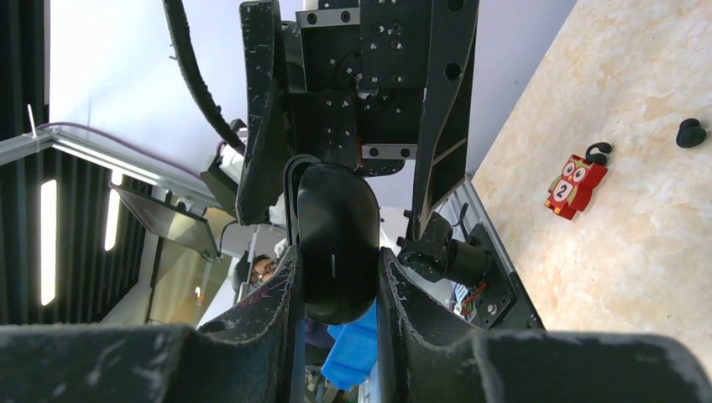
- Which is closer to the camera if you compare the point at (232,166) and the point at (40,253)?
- The point at (232,166).
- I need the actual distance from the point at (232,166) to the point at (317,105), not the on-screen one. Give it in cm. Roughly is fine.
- About 26 centimetres.
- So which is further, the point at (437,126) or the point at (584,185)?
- The point at (584,185).
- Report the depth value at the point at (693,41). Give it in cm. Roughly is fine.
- About 35 centimetres.
